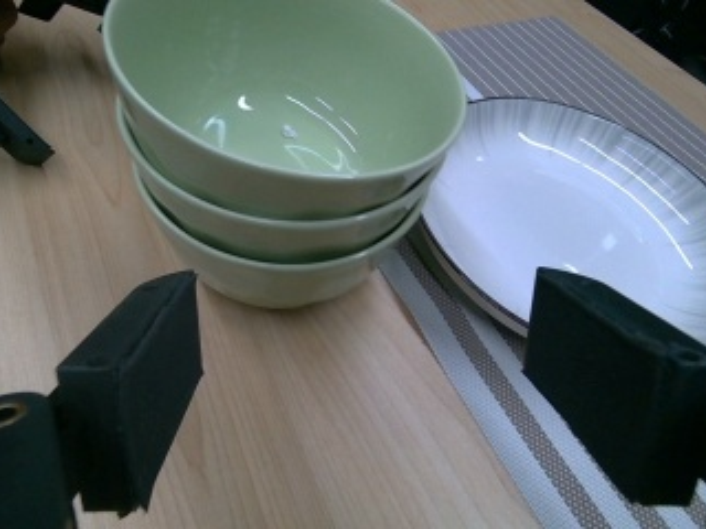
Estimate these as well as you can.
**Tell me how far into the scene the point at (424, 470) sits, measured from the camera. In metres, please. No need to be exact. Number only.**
0.19

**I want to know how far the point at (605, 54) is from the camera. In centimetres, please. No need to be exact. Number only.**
43

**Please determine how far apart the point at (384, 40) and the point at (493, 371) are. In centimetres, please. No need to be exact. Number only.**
16

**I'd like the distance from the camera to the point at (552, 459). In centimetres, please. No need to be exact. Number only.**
21

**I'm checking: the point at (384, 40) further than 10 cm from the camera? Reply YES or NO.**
YES

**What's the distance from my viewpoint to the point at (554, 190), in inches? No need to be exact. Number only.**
12

